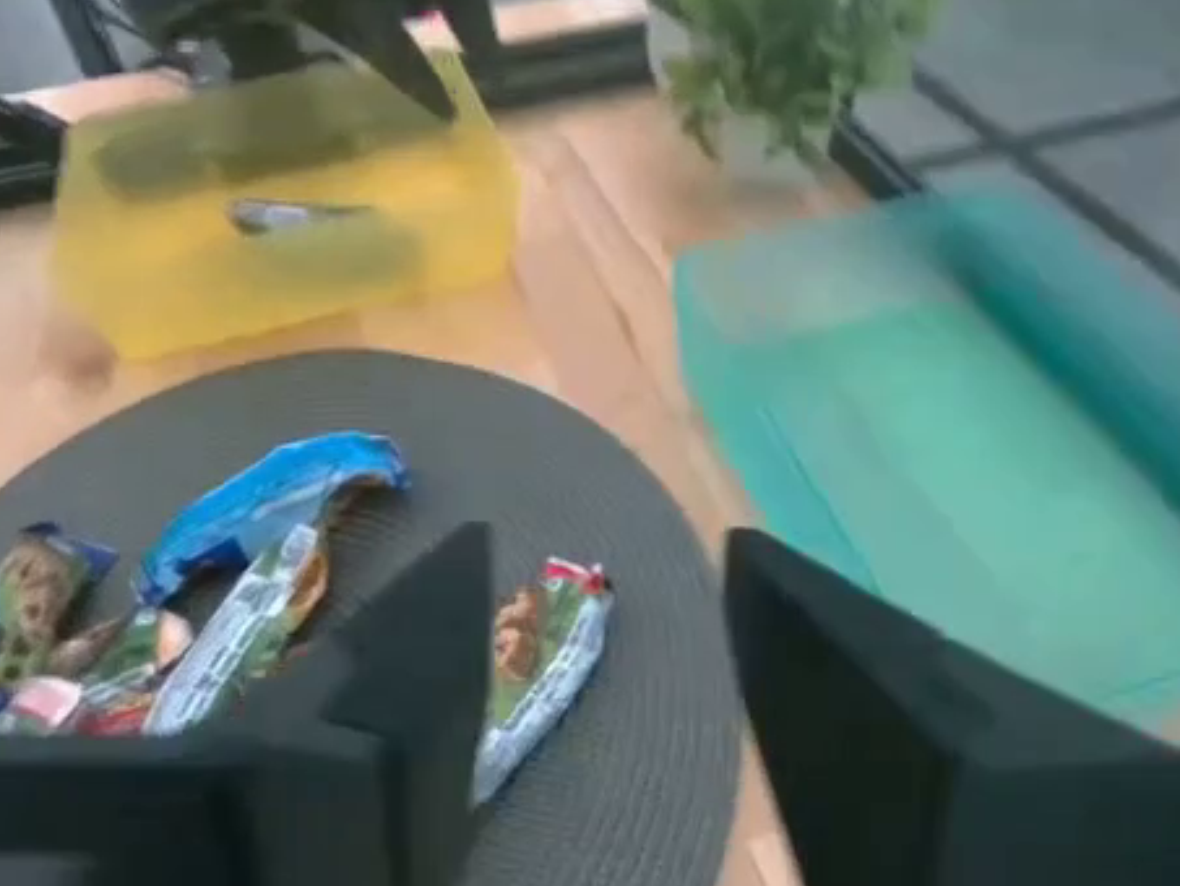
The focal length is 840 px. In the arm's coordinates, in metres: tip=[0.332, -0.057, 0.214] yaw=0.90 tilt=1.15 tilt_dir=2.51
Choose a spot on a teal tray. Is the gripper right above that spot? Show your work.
Teal tray: at (996, 436)
Going straight down, the gripper lands: below the image
Gap right in the image ≈ 0.195 m
Gap up in the image ≈ 0.222 m
Image right, in the arm's axes = (cos(yaw), sin(yaw)) = (cos(0.90), sin(0.90)) = (0.622, 0.783)
Image up, in the arm's axes = (-sin(yaw), cos(yaw)) = (-0.783, 0.622)
Move = gap right × image right + gap up × image up = 0.195 × (0.622, 0.783) + 0.222 × (-0.783, 0.622) = (-0.053, 0.291) m
New position = tip + move = (0.332, -0.057) + (-0.053, 0.291) = (0.279, 0.234) m
Length of the move = √((-0.053)² + 0.291²) = 0.296 m
Lined up (within 0.02 m)? 0.296 ≥ 0.02, so no
